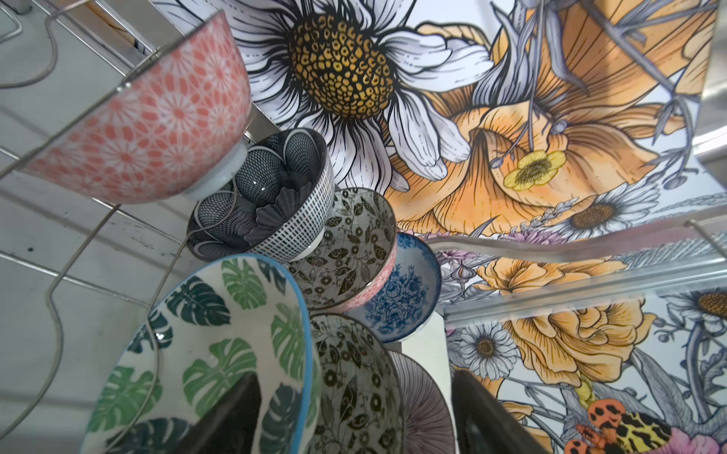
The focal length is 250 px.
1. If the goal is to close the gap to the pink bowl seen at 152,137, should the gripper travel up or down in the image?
up
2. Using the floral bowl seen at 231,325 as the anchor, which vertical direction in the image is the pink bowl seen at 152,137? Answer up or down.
up
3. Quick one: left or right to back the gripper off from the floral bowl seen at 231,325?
right
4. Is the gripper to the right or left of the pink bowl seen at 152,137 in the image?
right
